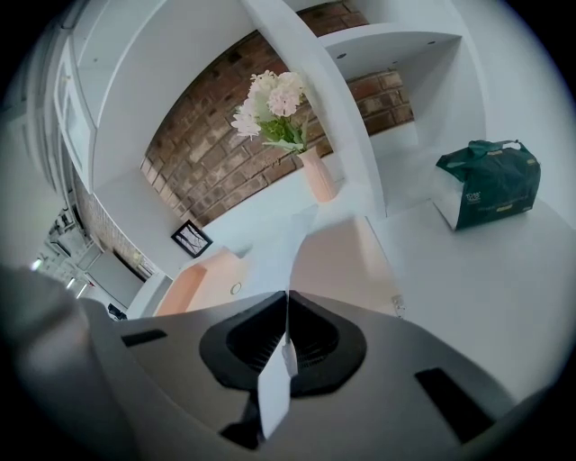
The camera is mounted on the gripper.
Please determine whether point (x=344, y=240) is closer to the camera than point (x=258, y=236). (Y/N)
Y
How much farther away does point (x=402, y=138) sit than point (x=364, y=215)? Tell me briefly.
Relative to point (x=364, y=215), point (x=402, y=138) is further back by 5.1 centimeters.
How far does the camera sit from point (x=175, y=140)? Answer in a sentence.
From the viewpoint of this photo, point (x=175, y=140) is 40.7 centimeters away.
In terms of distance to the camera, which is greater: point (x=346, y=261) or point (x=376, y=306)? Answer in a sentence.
In terms of distance to the camera, between point (x=346, y=261) and point (x=376, y=306) the larger belongs to point (x=346, y=261).
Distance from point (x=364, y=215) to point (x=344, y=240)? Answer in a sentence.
The vector from point (x=344, y=240) to point (x=364, y=215) has a length of 6.5 centimeters.
